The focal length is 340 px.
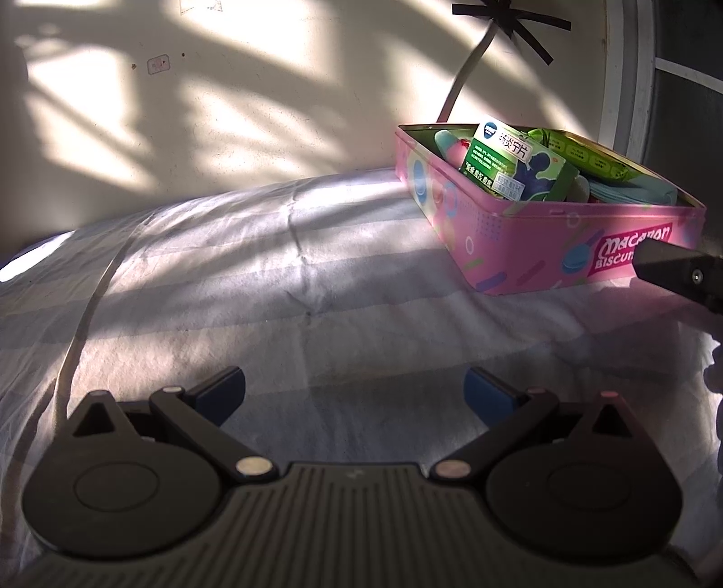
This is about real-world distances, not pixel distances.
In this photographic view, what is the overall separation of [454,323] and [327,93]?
36.5 centimetres

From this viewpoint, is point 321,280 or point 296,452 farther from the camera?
point 321,280

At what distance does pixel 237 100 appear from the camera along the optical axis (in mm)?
390

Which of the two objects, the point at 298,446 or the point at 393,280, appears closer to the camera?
the point at 298,446

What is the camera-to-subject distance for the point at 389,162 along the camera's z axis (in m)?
0.484

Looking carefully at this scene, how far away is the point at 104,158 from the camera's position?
0.389 meters

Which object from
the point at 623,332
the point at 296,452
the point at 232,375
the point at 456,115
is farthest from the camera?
the point at 456,115

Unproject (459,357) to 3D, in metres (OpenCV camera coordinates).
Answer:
(0.062, 0.039, 0.186)

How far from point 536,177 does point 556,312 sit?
0.414 feet

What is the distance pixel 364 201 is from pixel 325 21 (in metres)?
0.259

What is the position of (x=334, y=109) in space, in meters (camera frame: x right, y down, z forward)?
(-0.024, -0.252, 0.422)

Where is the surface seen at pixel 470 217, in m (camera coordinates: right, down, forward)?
(0.081, -0.050, 0.219)

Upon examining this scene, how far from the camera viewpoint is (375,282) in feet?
0.813

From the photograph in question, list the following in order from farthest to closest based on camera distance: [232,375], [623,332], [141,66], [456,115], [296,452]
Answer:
[456,115] > [141,66] > [623,332] > [296,452] > [232,375]

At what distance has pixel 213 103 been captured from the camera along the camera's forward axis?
385 mm

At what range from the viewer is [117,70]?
31.3cm

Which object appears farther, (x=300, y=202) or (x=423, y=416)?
(x=300, y=202)

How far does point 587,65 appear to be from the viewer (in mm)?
392

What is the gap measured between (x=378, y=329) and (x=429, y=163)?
16.8 centimetres

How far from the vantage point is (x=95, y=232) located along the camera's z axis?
1.336 feet

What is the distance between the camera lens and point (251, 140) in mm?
430

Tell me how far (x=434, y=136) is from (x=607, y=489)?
18.66 inches

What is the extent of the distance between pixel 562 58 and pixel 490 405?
601mm
